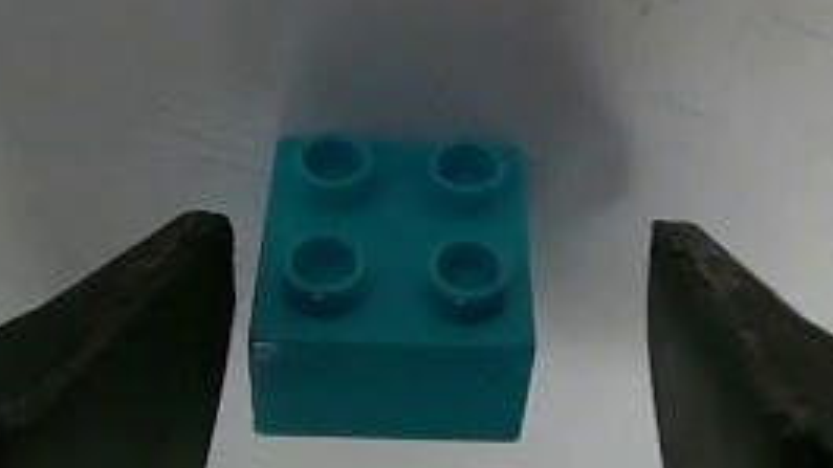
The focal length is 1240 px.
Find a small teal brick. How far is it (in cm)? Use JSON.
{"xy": [394, 328], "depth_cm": 13.7}
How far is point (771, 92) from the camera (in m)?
0.152
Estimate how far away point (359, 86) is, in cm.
15.0
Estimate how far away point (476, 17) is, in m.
0.143
